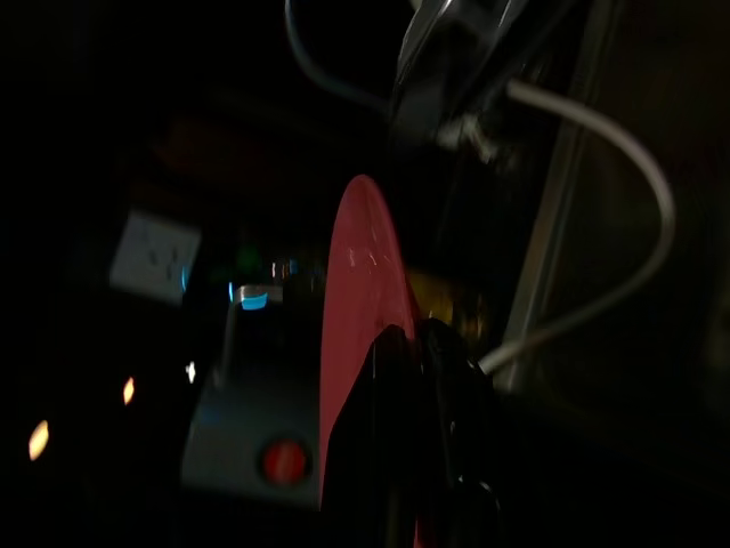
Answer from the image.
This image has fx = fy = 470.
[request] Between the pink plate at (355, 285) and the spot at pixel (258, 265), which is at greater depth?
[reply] The spot at pixel (258, 265)
